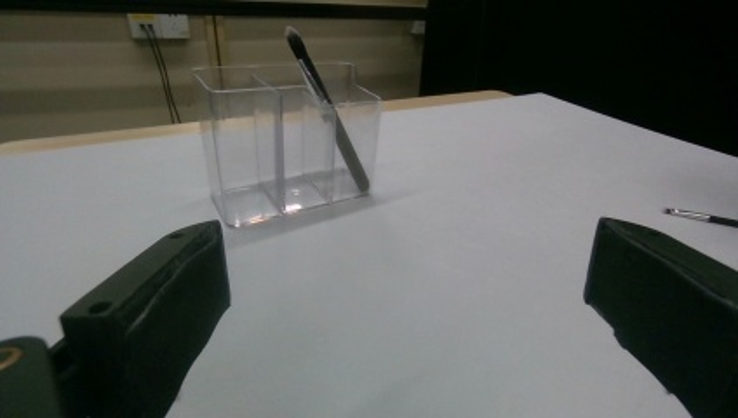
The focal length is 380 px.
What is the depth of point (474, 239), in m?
0.294
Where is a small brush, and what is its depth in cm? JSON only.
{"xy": [702, 215], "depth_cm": 35.1}
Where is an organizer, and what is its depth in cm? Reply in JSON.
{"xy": [261, 148], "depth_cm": 25.7}
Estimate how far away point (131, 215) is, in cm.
28.1
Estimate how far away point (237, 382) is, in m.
0.178
